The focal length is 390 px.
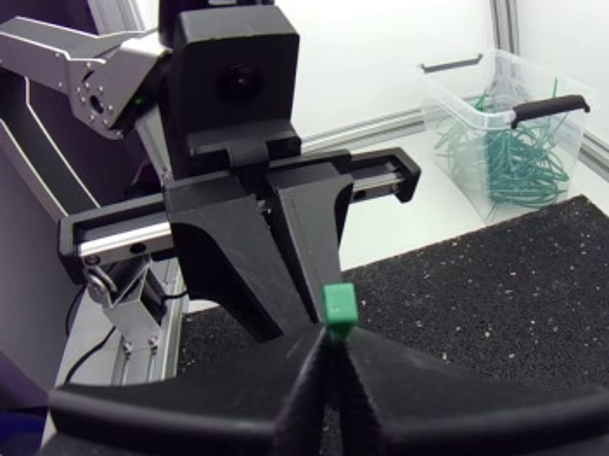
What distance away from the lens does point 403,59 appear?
72.0 cm

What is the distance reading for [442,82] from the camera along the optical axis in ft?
2.440

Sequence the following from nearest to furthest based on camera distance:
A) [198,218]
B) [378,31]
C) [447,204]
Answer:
1. [198,218]
2. [447,204]
3. [378,31]

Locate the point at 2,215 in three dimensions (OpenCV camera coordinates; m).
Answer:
(-1.226, -0.051, 1.244)

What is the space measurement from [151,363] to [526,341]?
410 mm

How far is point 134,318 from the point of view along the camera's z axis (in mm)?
431

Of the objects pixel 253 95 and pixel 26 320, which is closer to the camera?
pixel 253 95

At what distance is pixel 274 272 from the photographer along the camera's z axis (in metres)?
0.124

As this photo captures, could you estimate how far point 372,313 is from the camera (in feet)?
1.386

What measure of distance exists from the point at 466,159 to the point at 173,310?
437 mm

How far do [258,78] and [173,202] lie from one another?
5.6cm

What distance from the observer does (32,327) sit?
1.298m

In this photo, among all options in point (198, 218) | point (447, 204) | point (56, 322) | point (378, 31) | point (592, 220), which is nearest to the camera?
point (198, 218)

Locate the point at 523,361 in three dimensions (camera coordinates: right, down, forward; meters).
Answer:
(0.205, 0.129, 0.316)

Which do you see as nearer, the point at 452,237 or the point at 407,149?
the point at 452,237

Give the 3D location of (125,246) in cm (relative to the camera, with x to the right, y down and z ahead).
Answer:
(-7.0, 0.7, 14.2)

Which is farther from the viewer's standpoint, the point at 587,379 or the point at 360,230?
the point at 360,230

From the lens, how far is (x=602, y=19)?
41.1 centimetres

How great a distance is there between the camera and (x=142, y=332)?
0.441m

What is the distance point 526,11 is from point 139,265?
0.806 metres

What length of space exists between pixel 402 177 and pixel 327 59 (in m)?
0.608

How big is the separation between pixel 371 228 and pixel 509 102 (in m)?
0.345

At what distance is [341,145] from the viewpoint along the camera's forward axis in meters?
0.773
